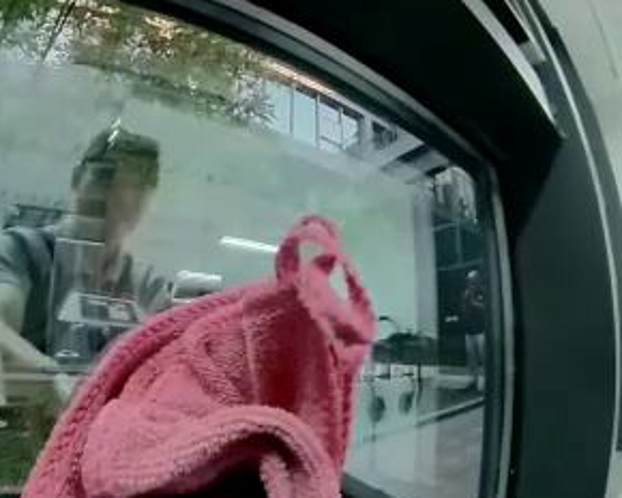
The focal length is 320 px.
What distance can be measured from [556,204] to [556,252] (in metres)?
0.05

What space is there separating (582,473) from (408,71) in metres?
0.36

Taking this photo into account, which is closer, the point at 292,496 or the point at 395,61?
the point at 292,496

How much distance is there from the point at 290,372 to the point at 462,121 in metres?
0.28

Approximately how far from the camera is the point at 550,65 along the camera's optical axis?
299mm

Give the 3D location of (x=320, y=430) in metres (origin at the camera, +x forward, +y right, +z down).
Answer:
(0.085, 0.003, 0.053)

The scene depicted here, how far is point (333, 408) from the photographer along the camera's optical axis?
8.8 centimetres

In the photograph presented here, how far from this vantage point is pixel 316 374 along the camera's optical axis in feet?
0.30

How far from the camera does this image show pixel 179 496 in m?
0.06

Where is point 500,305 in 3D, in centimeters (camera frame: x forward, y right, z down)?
(29.4, 18.9, 5.0)

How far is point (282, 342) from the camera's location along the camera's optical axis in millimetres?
93

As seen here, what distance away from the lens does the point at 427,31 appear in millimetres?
195

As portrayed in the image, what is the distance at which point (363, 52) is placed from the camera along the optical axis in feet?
0.71

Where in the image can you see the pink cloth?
[217,398]

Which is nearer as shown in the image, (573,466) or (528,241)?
(573,466)

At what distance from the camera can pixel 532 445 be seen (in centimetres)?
23.2

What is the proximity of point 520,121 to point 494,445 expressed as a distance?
306 millimetres
